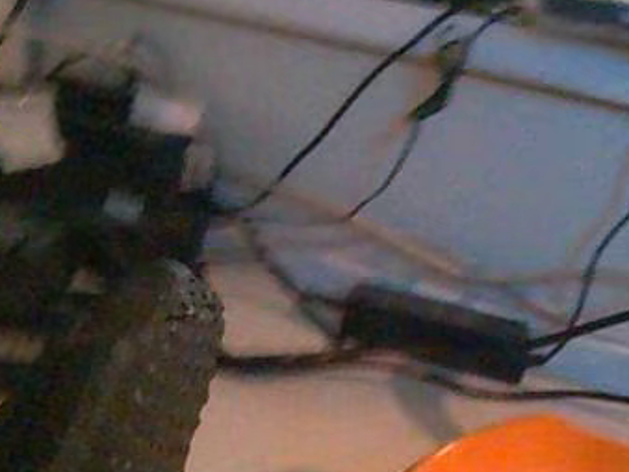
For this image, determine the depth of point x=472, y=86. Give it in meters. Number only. 0.519
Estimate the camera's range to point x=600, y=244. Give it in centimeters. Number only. 51.3
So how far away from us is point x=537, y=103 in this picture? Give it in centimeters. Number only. 50.6
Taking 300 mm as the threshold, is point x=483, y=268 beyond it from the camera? Yep.
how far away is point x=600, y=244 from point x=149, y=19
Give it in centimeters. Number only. 39.3
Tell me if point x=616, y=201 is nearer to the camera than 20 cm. Nope.
